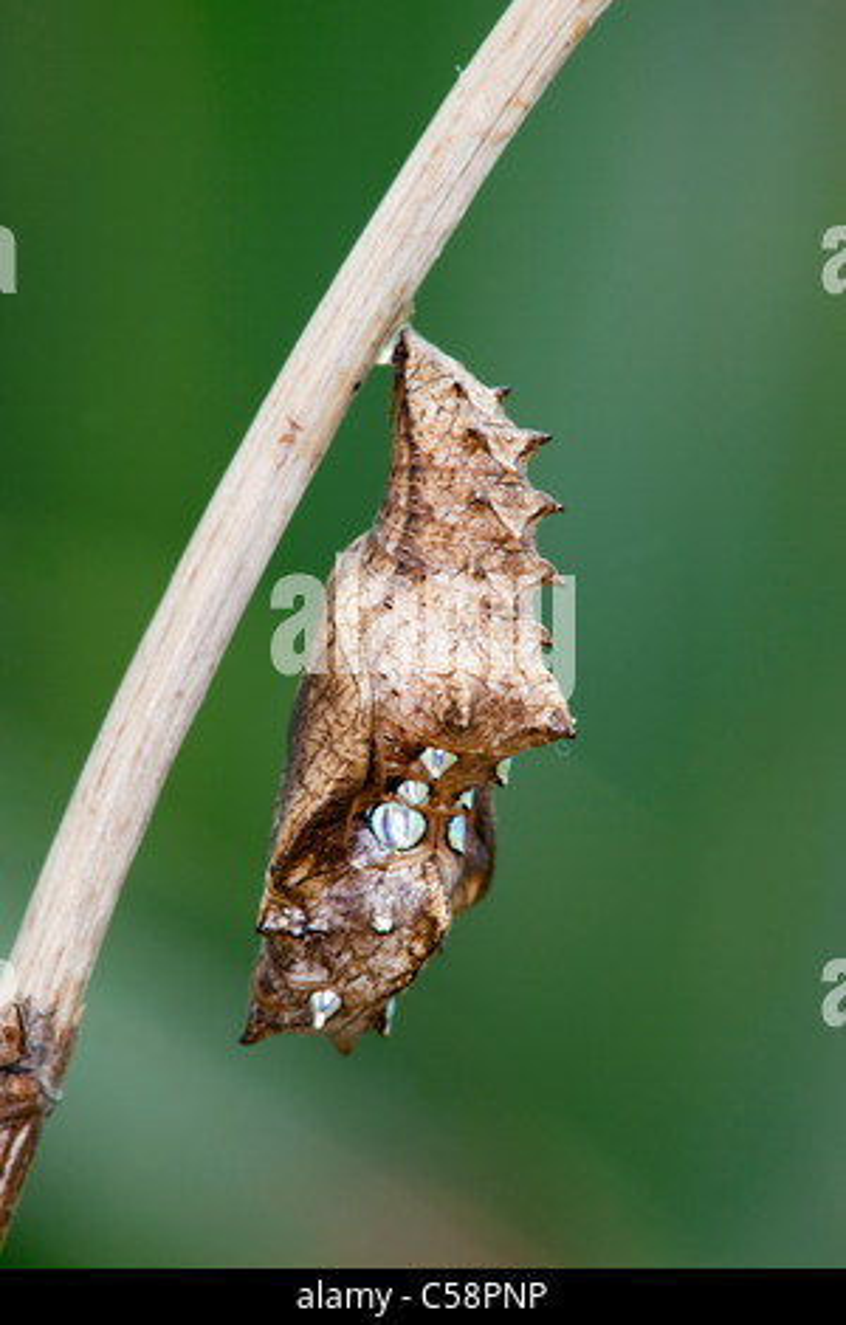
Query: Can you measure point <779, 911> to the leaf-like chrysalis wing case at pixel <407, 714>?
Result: The distance separating point <779, 911> and the leaf-like chrysalis wing case at pixel <407, 714> is roughly 2.8 centimeters.
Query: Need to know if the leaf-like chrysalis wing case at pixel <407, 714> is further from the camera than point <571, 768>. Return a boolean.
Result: false
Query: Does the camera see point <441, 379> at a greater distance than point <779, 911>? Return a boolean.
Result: false
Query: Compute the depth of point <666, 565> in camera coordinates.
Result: Point <666, 565> appears at a camera distance of 9.0 centimeters.
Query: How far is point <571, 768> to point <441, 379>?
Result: The segment joining point <571, 768> and point <441, 379> has a length of 2.7 centimeters.
